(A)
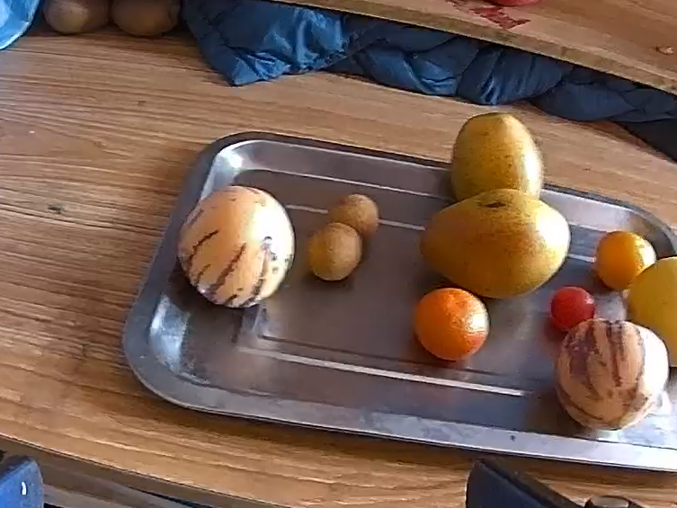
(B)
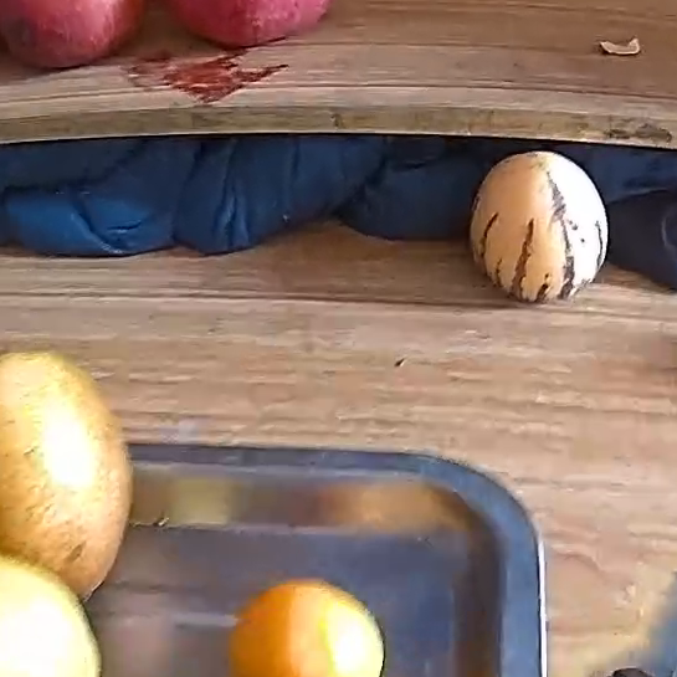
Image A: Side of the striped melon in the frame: left.
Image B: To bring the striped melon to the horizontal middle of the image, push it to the left.
